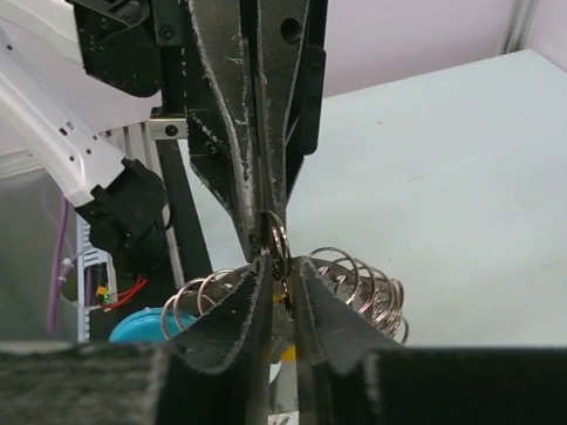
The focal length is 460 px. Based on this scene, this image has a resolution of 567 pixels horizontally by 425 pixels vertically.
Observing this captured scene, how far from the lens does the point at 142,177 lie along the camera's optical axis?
505 mm

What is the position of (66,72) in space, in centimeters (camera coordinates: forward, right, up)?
(71.6, -34.1, 22.1)

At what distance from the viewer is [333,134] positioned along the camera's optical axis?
746 millimetres

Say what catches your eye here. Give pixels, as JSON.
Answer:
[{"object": "ring", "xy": [279, 241]}]

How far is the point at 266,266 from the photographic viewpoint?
0.135m

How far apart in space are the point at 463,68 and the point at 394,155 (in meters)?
0.287

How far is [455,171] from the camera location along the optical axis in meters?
0.663

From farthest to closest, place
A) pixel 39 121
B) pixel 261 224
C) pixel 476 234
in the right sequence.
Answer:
1. pixel 476 234
2. pixel 39 121
3. pixel 261 224

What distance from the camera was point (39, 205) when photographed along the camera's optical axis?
0.686 m

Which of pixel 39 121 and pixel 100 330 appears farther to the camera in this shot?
pixel 100 330

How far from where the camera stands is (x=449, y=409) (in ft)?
0.104

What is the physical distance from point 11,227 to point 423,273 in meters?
0.574

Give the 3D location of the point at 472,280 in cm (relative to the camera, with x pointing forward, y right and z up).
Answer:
(53.6, 22.3, -8.0)

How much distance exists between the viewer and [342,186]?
661 millimetres

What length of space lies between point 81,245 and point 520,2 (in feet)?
2.870

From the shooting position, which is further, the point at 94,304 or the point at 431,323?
the point at 94,304

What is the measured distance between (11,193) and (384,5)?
688mm

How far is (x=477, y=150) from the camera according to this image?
2.259 ft
